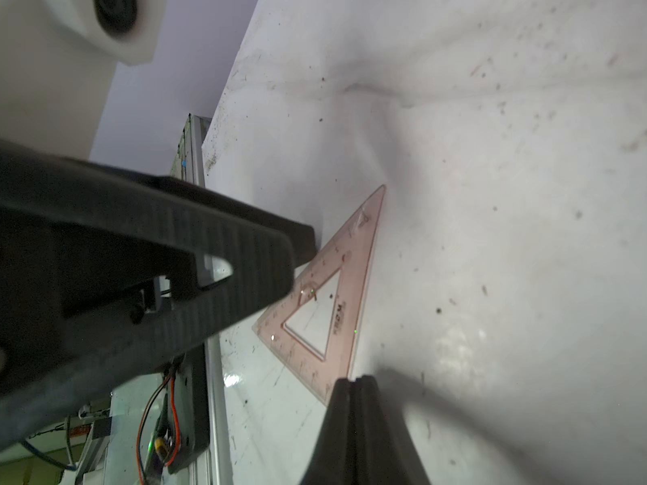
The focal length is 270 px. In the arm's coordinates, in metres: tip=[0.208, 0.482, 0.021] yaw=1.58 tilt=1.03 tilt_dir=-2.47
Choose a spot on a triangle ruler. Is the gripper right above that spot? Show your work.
Triangle ruler: pixel (331, 302)
Going straight down, the gripper lands at: (366, 389)
Gap right in the picture ≈ -0.021 m
Gap up in the picture ≈ 0.029 m
Picture right, in the arm's axes = (cos(yaw), sin(yaw)) = (cos(1.58), sin(1.58)) = (-0.009, 1.000)
Picture up, in the arm's axes = (-sin(yaw), cos(yaw)) = (-1.000, -0.009)
Move = gap right × picture right + gap up × picture up = -0.021 × (-0.009, 1.000) + 0.029 × (-1.000, -0.009) = (-0.029, -0.021) m
New position = tip + move = (0.208, 0.482) + (-0.029, -0.021) = (0.179, 0.461) m
Length of the move = √((-0.029)² + (-0.021)²) = 0.036 m
Lined up (within 0.02 m)? 0.036 ≥ 0.02, so no
